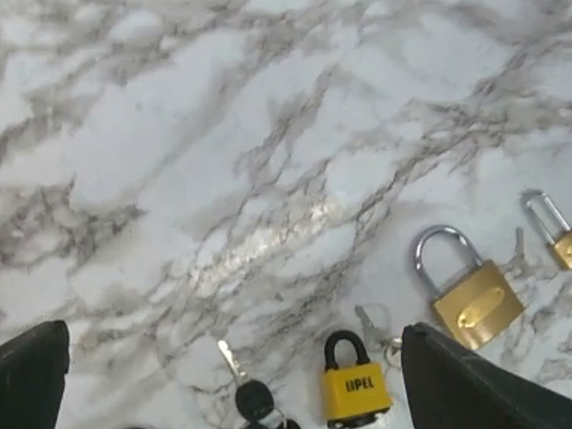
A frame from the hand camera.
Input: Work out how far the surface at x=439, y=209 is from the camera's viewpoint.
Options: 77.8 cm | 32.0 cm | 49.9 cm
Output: 49.9 cm
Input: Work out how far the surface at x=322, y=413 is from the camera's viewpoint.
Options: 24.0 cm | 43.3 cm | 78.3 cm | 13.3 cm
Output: 43.3 cm
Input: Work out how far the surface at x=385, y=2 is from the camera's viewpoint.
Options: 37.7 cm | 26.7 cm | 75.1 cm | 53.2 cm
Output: 53.2 cm
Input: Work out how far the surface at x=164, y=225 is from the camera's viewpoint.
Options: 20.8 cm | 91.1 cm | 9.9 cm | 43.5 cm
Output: 43.5 cm
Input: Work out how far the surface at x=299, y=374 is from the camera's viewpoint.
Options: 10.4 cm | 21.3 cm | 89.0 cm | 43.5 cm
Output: 43.5 cm
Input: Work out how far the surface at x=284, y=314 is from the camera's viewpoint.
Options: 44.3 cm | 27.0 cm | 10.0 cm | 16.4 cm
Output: 44.3 cm
